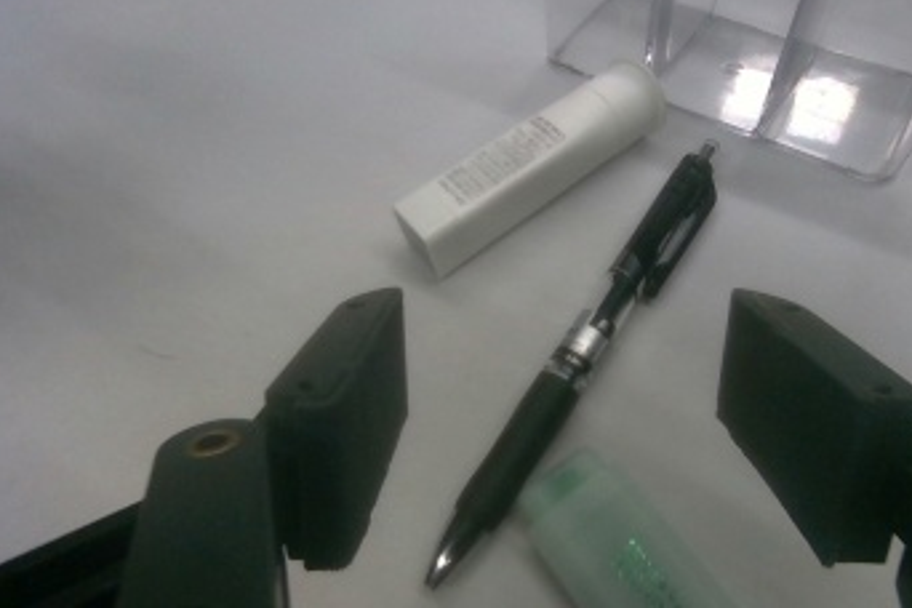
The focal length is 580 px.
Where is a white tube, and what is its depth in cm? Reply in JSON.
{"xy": [529, 177], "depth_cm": 17.0}
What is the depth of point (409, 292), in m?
0.171
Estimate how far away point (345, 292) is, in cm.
17.3
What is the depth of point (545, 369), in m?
0.145
